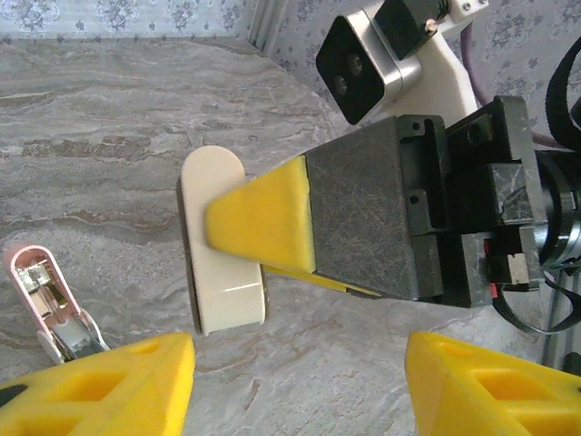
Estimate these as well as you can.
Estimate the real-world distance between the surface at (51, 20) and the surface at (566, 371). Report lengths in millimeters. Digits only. 776
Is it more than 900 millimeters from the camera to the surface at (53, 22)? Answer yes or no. No
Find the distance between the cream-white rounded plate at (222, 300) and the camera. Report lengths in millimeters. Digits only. 117
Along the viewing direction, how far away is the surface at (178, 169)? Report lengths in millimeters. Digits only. 397
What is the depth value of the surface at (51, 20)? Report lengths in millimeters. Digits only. 472
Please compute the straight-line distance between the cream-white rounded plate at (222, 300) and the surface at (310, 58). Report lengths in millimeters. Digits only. 716
